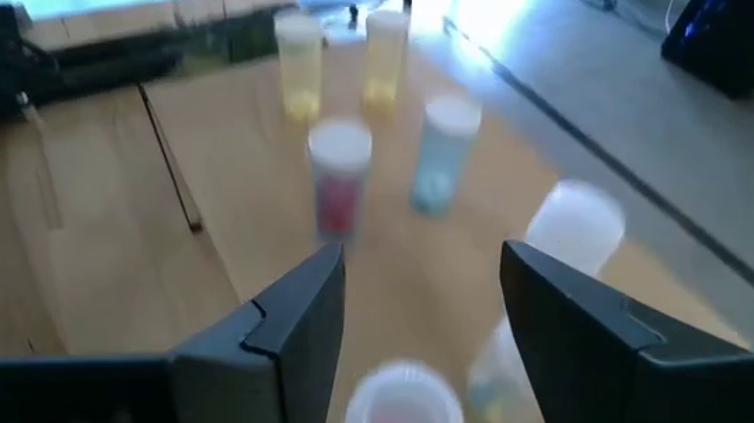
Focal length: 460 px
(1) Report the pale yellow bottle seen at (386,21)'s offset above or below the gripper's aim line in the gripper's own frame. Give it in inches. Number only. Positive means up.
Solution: 2.0
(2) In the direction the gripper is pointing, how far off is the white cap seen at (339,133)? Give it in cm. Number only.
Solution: 8.7
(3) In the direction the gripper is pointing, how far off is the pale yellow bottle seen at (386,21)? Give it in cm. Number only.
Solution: 17.5
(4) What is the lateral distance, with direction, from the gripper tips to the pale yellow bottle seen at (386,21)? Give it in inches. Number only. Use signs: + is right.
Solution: -0.5
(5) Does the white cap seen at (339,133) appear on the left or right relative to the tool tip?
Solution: left
